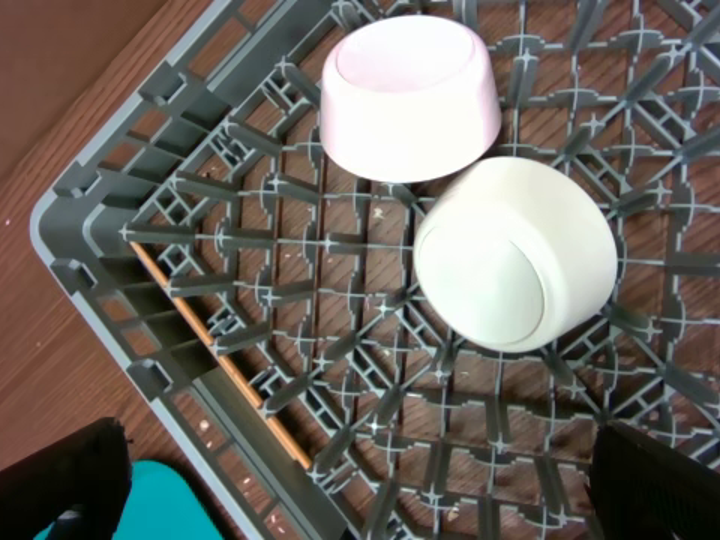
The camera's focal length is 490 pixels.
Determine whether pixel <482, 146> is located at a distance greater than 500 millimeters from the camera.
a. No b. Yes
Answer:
a. No
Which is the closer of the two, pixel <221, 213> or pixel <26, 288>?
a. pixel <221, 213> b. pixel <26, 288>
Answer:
a. pixel <221, 213>
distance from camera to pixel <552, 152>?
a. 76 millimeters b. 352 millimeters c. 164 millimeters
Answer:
b. 352 millimeters
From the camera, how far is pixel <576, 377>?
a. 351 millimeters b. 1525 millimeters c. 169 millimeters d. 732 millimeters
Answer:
a. 351 millimeters
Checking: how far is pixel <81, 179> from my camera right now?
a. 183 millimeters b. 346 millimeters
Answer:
b. 346 millimeters
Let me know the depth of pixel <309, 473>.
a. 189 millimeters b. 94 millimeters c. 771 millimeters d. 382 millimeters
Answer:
d. 382 millimeters
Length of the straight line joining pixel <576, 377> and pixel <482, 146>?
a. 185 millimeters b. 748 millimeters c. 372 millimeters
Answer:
a. 185 millimeters
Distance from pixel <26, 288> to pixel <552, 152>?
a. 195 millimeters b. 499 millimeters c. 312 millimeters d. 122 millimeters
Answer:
b. 499 millimeters
